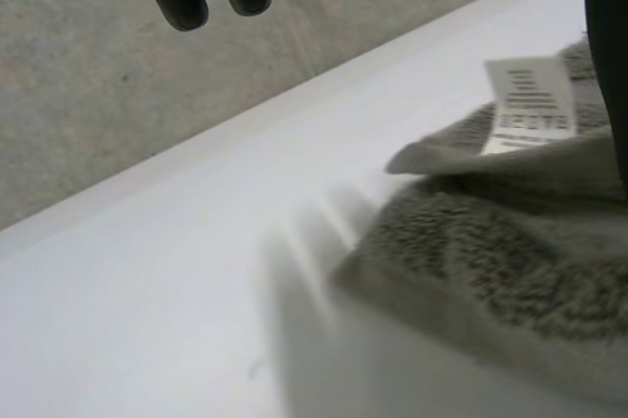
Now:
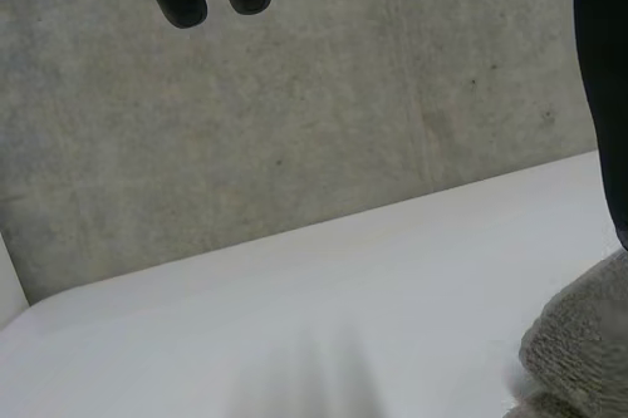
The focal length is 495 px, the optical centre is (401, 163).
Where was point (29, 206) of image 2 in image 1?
out of view
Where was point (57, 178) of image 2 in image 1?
out of view
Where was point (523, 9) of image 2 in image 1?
out of view
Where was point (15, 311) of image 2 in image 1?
out of view
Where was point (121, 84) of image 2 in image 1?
out of view
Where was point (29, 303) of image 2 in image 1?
out of view
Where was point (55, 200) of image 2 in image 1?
out of view
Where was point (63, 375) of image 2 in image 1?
out of view
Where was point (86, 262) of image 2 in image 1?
out of view
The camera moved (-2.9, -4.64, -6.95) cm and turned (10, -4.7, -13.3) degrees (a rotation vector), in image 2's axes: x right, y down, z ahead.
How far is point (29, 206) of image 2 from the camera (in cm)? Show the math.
Same point in image 1: out of view, so can't triangulate
Depth ≈ 63.5 cm
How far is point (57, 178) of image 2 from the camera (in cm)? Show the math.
Same point in image 1: out of view, so can't triangulate
Depth ≈ 63.8 cm
